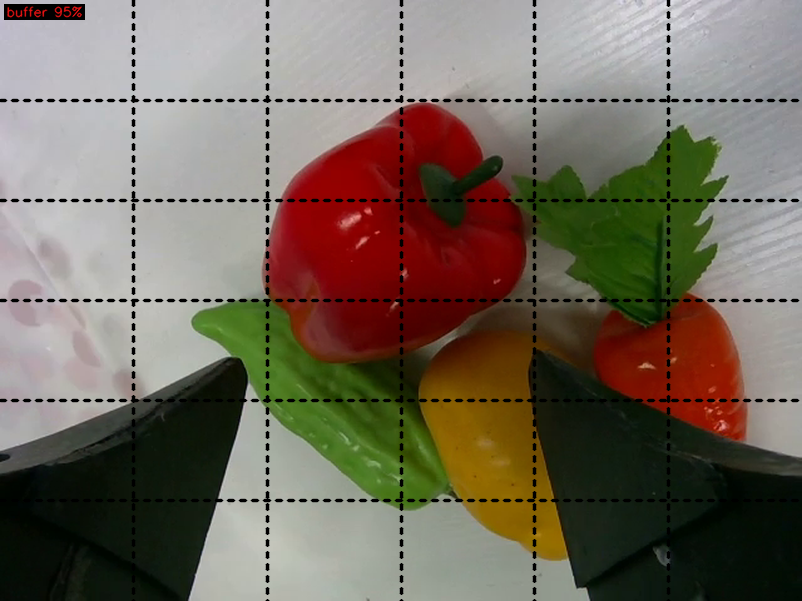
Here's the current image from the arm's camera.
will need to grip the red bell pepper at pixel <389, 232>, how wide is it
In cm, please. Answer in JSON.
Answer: {"value_cm": 8.7}
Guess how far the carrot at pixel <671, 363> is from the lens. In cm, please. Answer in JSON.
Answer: {"value_cm": 15.2}
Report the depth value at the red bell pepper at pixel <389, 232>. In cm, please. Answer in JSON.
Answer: {"value_cm": 13.6}
